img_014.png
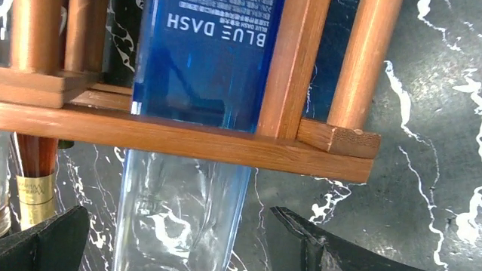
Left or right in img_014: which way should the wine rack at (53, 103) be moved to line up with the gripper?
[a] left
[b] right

b

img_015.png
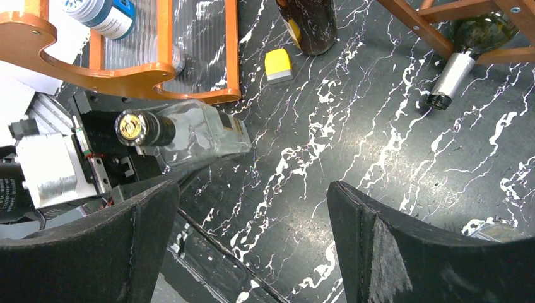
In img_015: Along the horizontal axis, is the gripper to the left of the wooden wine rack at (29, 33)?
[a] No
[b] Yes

a

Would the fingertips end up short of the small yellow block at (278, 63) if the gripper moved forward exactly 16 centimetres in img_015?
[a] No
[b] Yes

b

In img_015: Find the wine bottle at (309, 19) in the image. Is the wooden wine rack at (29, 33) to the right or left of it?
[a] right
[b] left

b

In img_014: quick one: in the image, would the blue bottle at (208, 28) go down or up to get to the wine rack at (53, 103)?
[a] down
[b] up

a

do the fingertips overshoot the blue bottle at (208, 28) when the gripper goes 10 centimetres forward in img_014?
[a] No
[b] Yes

b

